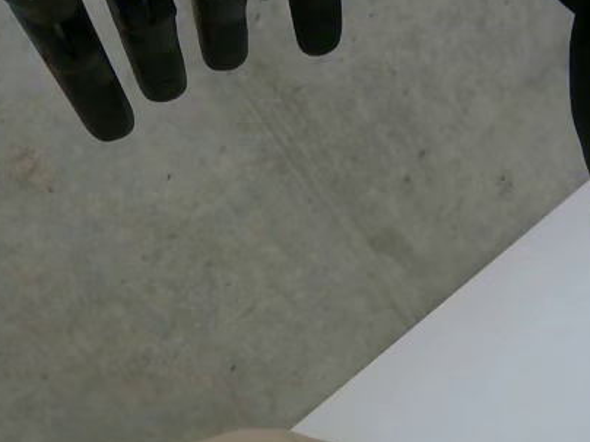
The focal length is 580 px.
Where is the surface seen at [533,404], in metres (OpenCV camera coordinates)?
(0.170, 0.131, 0.389)

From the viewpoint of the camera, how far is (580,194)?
2.436ft

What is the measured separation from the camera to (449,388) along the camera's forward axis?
1.616 feet

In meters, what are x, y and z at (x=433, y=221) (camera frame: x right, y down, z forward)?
(0.176, 0.000, 0.724)

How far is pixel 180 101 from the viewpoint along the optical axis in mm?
669

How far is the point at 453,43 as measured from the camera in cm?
74.8

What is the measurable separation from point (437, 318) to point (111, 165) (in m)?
0.41

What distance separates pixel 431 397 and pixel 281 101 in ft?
1.26

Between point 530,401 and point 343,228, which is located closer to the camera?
point 530,401

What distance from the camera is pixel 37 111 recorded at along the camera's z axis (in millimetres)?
635

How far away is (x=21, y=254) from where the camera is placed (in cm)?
62.1

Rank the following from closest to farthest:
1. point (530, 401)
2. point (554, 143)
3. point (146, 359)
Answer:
1. point (530, 401)
2. point (146, 359)
3. point (554, 143)

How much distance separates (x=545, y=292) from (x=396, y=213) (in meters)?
0.22

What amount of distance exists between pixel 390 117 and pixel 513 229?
222 millimetres

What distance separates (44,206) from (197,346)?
0.22 meters

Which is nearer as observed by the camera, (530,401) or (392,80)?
(530,401)

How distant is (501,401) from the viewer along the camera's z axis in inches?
16.49

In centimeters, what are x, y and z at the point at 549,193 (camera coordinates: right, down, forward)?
(34.7, -3.8, 76.3)

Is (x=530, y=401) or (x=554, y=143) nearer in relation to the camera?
(x=530, y=401)

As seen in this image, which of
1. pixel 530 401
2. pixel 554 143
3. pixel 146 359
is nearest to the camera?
pixel 530 401

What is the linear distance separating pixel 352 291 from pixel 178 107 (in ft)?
0.96

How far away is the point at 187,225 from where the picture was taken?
659mm

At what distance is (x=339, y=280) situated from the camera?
0.69 metres
